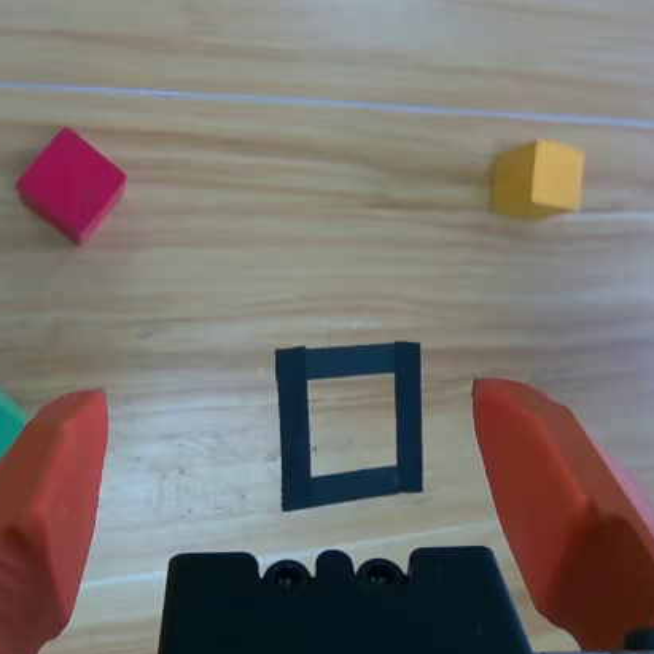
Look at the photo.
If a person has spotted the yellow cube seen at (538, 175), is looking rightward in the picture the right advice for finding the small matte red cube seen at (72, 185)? no
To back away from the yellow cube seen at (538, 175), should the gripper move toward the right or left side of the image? left
